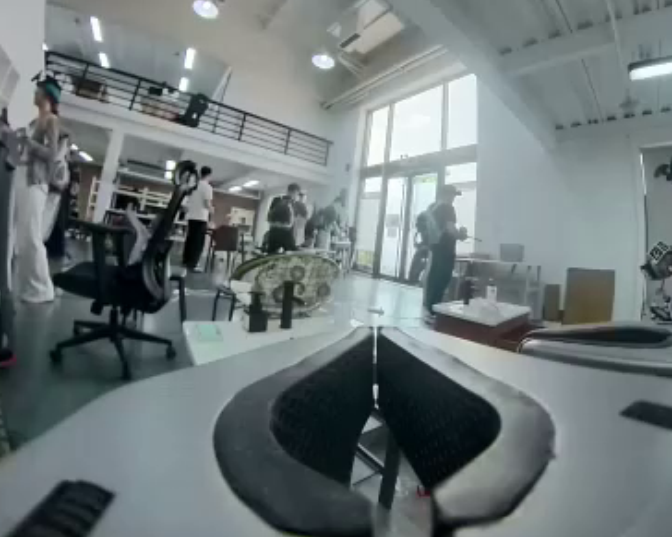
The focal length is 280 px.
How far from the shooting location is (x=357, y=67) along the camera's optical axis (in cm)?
525.1

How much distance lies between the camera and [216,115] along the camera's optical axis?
514.2cm

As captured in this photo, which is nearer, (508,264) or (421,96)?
(508,264)

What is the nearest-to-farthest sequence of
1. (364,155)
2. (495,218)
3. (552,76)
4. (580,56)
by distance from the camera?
(580,56) < (552,76) < (495,218) < (364,155)

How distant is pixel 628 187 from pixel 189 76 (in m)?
7.783

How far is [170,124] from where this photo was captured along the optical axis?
4.699 metres

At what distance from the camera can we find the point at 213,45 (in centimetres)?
441.9

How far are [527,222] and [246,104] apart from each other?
237.05 inches

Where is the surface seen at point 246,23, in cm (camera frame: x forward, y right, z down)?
(444.3, -215.7, -511.5)

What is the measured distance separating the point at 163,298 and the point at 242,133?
527.4cm

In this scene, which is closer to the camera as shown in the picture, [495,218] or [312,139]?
[495,218]

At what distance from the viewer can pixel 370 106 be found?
584.1cm

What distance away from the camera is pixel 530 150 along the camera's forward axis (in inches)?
122.69

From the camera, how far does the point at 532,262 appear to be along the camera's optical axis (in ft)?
10.800

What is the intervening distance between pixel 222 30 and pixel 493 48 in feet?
18.482

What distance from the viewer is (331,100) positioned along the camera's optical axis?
5.960 meters

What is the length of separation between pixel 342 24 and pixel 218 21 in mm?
2697

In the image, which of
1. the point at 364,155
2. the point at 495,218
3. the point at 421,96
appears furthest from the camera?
the point at 364,155

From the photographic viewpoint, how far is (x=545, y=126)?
96.86 inches

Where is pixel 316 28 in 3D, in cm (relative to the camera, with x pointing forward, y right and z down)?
(458.0, -57.5, -507.7)

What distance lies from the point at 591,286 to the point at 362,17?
219.77 inches

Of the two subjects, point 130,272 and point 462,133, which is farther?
point 462,133

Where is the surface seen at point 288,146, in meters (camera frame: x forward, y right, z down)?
(6.210, -1.187, -2.852)
